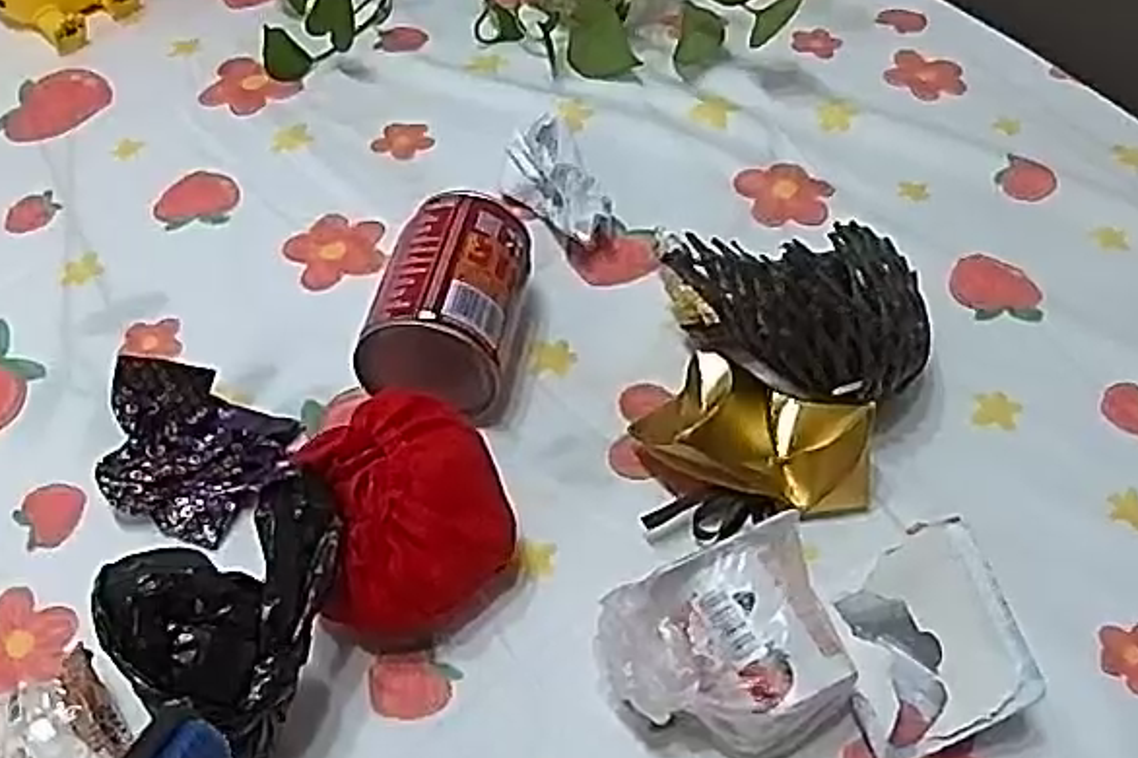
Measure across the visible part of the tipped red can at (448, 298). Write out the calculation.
Actual span ≈ 6.1 cm
Opposite edges: (381, 278), (517, 319)
Apparent span = √((517 − 381)² + (319 − 278)²) = 142 px
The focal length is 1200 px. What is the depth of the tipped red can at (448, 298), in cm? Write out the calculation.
Distance = focal length × actual span ÷ apparent span = 1200 × 6.1 ÷ 142 = 51.5 cm
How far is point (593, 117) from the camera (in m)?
0.685
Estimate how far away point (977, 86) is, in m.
0.737
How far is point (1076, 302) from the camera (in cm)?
60.8
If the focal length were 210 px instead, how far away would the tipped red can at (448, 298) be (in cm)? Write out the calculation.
Distance = focal length × actual span ÷ apparent span = 210 × 6.1 ÷ 142 = 9.0 cm
